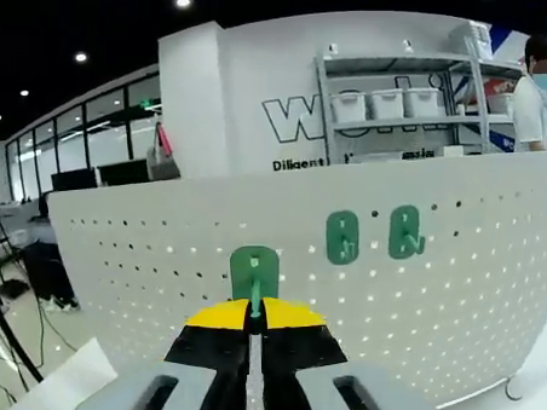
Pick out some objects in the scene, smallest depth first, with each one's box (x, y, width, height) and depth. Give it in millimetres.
1. white storage bin: [403, 88, 42, 29]; 1705 mm
2. white storage bin: [370, 89, 34, 31]; 1787 mm
3. white storage bin: [332, 92, 35, 31]; 1871 mm
4. metal shelving unit: [316, 53, 173, 108]; 2058 mm
5. black computer monitor: [52, 169, 45, 22]; 2269 mm
6. black computer monitor: [98, 158, 52, 28]; 3273 mm

